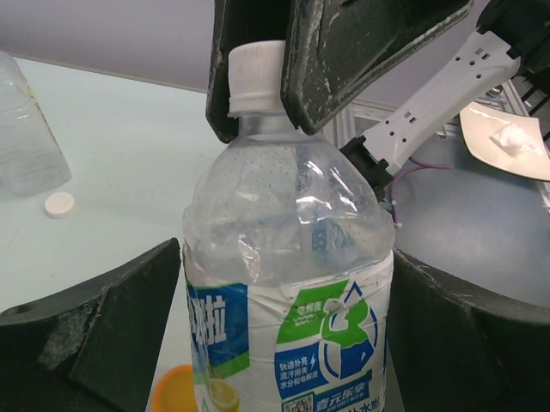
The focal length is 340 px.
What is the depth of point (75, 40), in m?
0.679
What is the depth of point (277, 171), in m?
0.097
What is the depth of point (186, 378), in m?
0.307
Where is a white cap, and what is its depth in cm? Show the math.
Pixel: (254, 62)
Edge pixels: (256, 42), (256, 111)
Span in the image = 111 - 42 = 69 px
Physical span ~ 1.9 cm
Distance from the camera = focal length * physical span / span in the image = 340 * 1.9 / 69 = 9.4 cm
